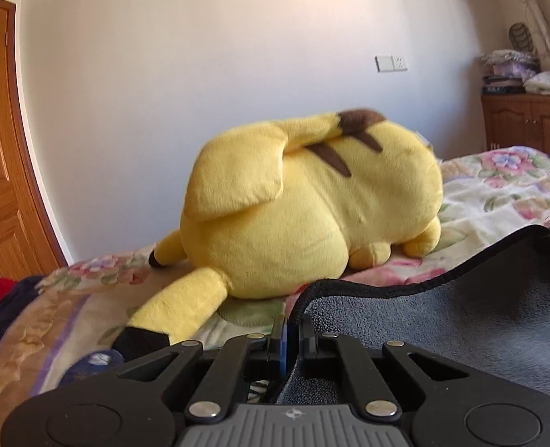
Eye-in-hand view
- Estimate the distance between the camera and the spot at (481, 89). In millimetres, please. No need to be exact.
- ~1265 mm
- Are the camera and the spot at (344, 166) less than 300 mm apart?
- nope
- Which of these two is further from the camera: the spot at (340, 265), the spot at (292, 24)?
- the spot at (292, 24)
- How far from the camera would you say the spot at (422, 238) is in millimetres? No need to be exact.
- ~384 mm
- Is the spot at (96, 225) at a shallower depth than the spot at (455, 211)?
- nope
